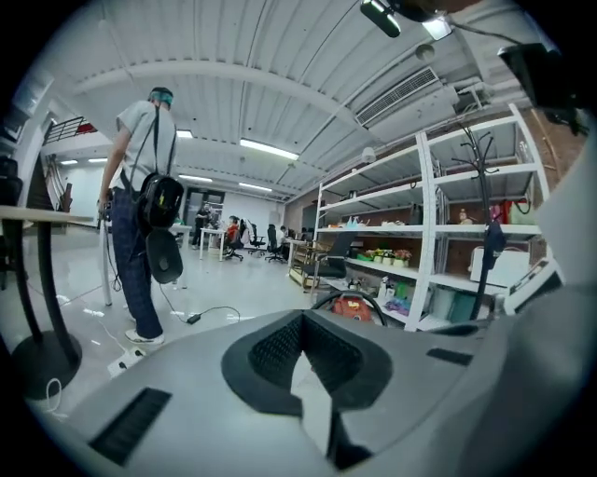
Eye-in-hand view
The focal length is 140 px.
depth reading for the spot at (x=414, y=240)	1.60 m
the spot at (x=239, y=320) distance from viewpoint	1.10 m
the spot at (x=218, y=204) distance from viewpoint	5.21 m
closer: the spot at (x=358, y=181) or the spot at (x=303, y=194)	The spot at (x=358, y=181)
